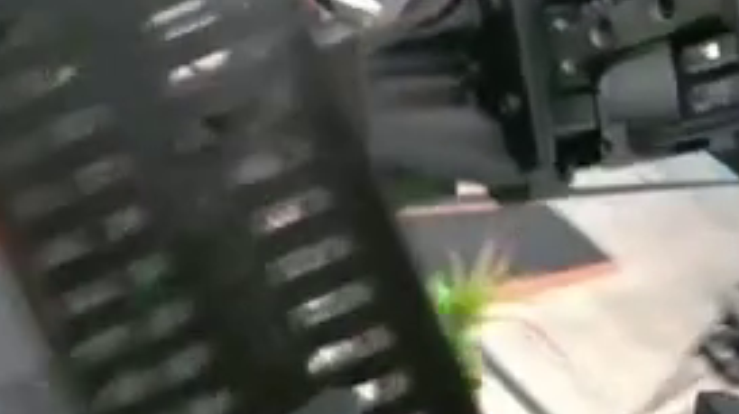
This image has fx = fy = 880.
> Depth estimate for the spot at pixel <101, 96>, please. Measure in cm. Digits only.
14.3
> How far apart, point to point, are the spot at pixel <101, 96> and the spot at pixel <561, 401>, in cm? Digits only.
277.5
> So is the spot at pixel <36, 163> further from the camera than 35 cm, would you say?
no
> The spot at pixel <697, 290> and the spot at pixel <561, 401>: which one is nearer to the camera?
spot at pixel <561, 401>
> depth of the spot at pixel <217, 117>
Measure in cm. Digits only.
14.2
